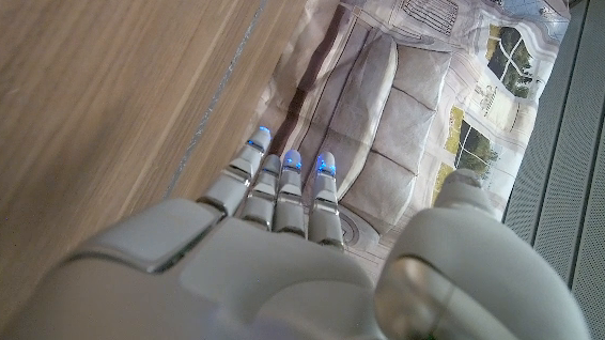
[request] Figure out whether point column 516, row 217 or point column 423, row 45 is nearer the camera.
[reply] point column 423, row 45
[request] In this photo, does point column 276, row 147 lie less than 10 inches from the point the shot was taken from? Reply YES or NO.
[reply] NO
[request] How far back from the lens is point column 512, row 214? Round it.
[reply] 54 inches
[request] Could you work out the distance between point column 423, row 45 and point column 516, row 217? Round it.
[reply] 50 inches
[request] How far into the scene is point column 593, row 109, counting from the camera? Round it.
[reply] 49 inches
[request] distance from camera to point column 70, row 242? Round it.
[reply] 8 inches
